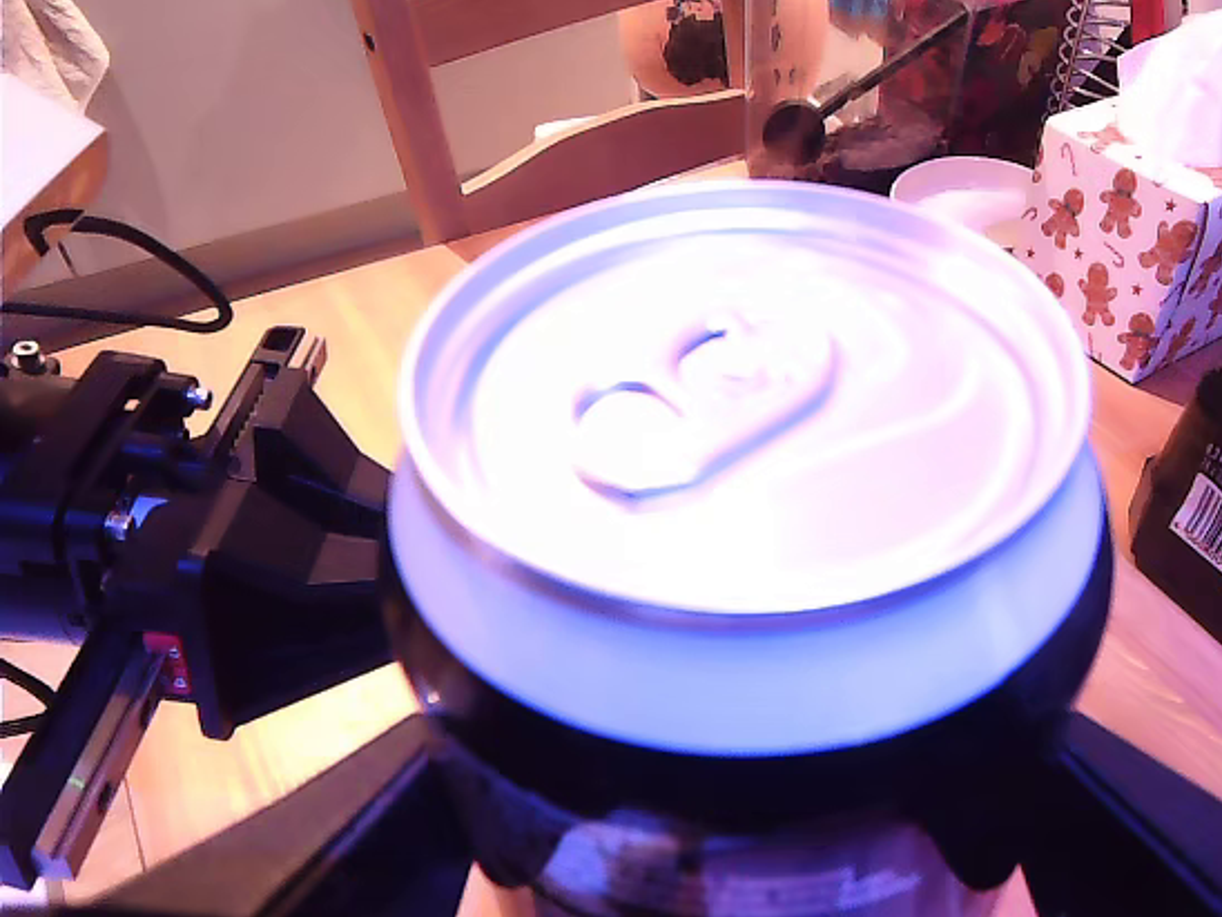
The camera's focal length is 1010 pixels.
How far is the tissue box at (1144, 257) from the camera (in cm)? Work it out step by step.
True size: about 12.3 cm
Opposite edges: (1113, 371), (1170, 164)
Size in the image = sqrt((1170 - 1113)^2 + (371 - 164)^2) = 215 px
Distance from the camera = focal length * true size / size in the image = 1010 * 12.3 / 215 = 57.8 cm
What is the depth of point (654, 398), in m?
0.09
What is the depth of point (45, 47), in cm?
146.6
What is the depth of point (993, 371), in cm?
9.1
